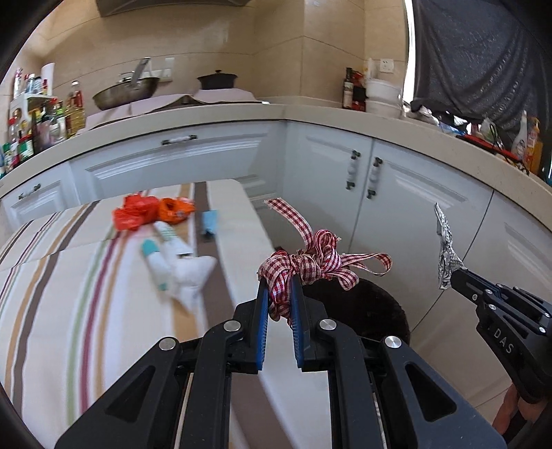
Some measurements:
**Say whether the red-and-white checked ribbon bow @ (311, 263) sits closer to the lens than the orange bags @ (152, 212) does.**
Yep.

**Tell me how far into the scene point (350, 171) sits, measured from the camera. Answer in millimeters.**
Approx. 553 mm.

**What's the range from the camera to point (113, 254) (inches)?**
Approx. 8.9 in.

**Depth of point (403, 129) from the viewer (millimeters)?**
Approx. 379 mm.

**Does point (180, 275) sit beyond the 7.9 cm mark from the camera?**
Yep.

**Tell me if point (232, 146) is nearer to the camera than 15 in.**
Nope.

